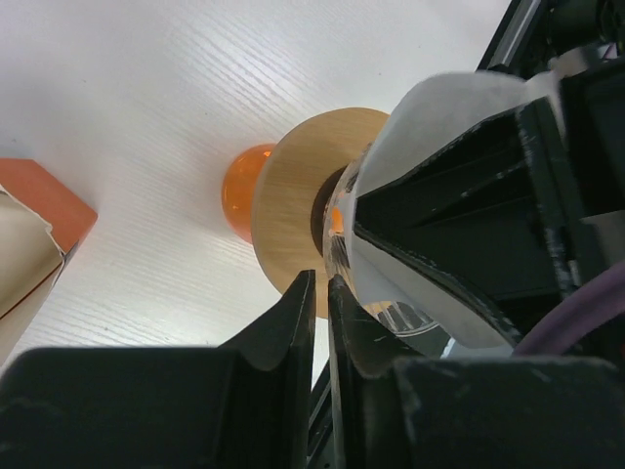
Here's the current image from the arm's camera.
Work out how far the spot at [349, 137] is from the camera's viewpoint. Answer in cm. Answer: 20.1 cm
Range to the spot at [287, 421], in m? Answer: 0.073 m
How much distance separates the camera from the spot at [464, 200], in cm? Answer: 12.8 cm
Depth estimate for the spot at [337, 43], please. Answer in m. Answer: 0.336 m
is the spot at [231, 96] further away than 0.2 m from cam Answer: yes
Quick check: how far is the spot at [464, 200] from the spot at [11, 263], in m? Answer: 0.290 m
